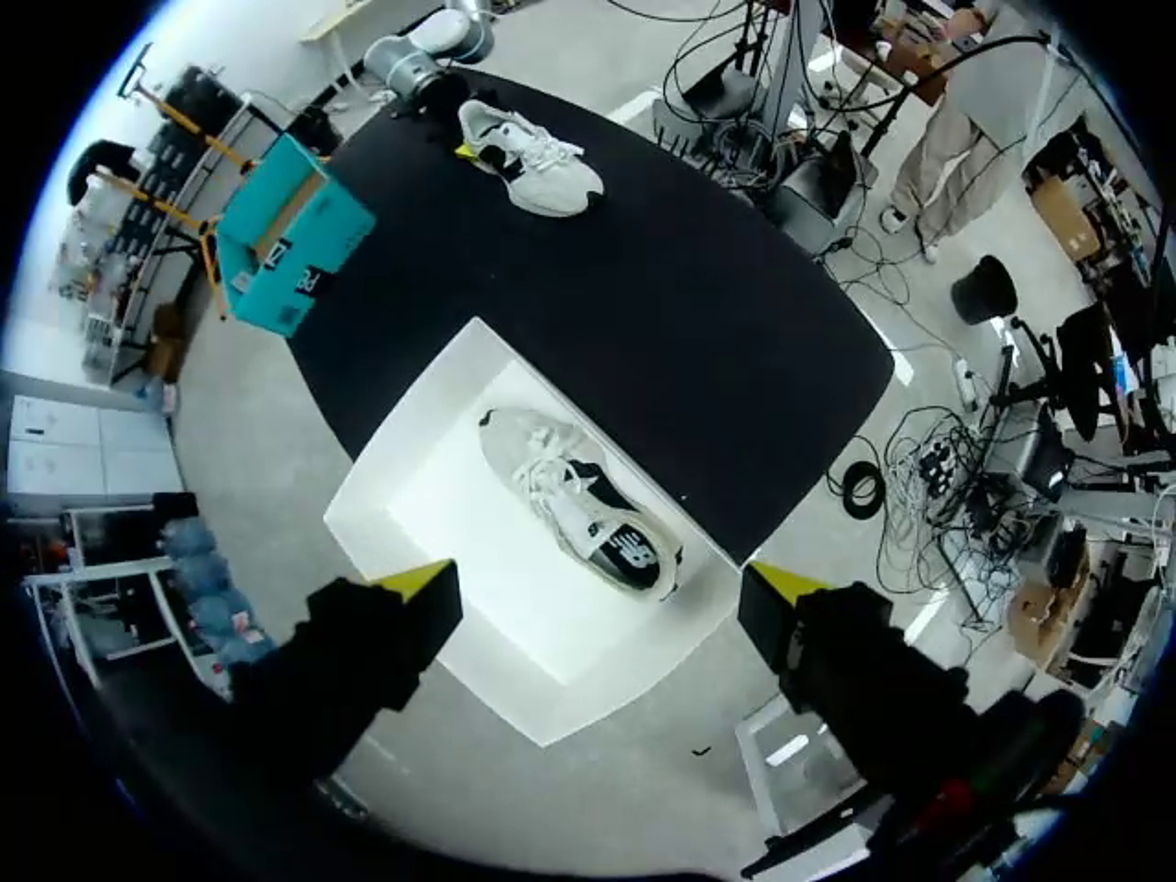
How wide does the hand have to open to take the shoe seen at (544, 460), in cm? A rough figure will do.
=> 8 centimetres wide.
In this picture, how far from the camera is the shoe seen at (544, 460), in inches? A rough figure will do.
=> It's about 16 inches away.
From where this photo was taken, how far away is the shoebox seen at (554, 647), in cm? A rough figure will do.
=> Maybe 48 centimetres.
